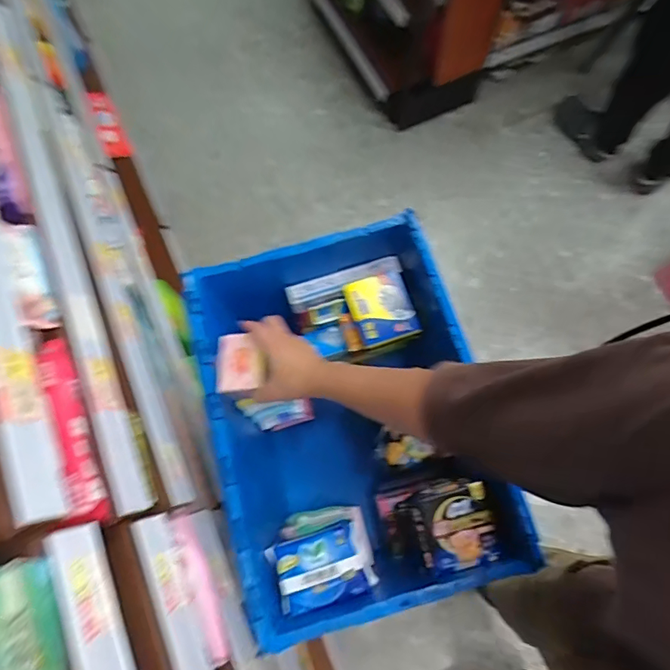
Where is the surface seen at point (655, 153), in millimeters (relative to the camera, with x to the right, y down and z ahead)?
(1160, -657, 1736)

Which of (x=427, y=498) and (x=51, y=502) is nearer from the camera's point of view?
(x=51, y=502)

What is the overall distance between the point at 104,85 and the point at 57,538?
6.884 feet

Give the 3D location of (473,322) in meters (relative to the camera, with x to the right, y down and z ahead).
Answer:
(0.514, -0.048, 1.774)

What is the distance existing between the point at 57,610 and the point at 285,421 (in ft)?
2.148

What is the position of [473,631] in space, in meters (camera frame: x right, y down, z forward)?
(0.421, 0.902, 1.461)

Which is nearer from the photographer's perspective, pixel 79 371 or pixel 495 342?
pixel 79 371

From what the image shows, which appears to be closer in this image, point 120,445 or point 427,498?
point 120,445

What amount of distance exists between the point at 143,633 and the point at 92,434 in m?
0.221

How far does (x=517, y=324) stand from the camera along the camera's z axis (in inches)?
70.90

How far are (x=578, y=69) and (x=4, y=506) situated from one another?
287.4cm

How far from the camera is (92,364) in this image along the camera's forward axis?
62.7 centimetres

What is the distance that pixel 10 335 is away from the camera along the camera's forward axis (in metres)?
0.471

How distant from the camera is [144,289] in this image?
117.6 cm

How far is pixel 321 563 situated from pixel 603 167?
201.5 centimetres

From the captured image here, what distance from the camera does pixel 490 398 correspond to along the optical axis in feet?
1.458

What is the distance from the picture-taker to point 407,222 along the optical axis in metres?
0.859

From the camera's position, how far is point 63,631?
378 mm

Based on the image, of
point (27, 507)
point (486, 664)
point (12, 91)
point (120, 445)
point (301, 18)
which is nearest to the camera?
point (27, 507)

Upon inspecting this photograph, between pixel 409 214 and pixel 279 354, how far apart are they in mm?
366

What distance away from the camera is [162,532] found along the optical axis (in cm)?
61.2

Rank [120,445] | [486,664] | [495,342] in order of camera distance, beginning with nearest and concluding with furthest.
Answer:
[120,445] → [486,664] → [495,342]

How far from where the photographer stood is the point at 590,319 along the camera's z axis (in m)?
1.719
